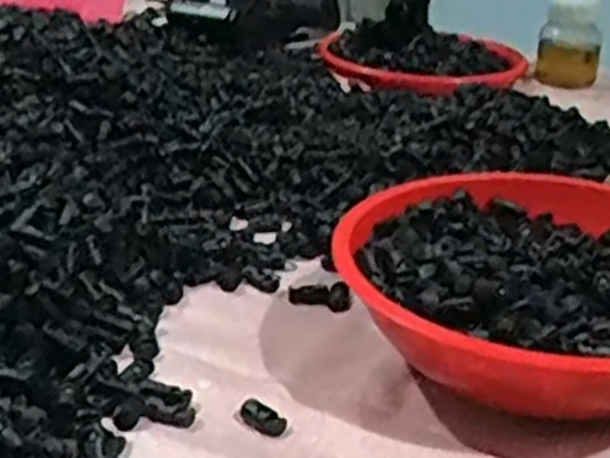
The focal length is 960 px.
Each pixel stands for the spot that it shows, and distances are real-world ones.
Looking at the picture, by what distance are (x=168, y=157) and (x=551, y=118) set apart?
1.113 ft

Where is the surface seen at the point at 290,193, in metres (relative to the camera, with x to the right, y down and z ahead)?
(-0.012, -0.029, 0.772)

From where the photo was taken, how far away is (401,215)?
602 millimetres

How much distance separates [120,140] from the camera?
74.9 centimetres

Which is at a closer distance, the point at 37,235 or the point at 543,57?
the point at 37,235

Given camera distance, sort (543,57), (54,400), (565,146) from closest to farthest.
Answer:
(54,400), (565,146), (543,57)

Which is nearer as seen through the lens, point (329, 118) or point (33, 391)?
point (33, 391)

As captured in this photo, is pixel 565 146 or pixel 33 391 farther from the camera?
pixel 565 146

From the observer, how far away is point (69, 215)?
0.61 metres

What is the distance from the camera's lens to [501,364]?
46.1cm

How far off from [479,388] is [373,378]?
7.3 centimetres

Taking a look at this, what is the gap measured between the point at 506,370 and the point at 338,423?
10.1 cm

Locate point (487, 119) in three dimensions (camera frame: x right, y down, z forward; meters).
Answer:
(0.155, -0.092, 0.805)

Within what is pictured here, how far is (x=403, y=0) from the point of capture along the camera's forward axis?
3.518 feet

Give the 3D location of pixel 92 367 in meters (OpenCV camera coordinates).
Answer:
(-0.118, 0.077, 0.542)

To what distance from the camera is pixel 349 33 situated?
1132 millimetres

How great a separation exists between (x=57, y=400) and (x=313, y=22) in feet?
2.96

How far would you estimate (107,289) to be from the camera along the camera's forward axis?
0.60 metres

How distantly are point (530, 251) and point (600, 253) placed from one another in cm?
4.3

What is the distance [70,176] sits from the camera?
0.66 m

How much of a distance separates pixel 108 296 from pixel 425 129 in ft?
1.02

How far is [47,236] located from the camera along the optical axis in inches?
23.08

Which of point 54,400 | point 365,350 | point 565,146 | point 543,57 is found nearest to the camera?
point 54,400
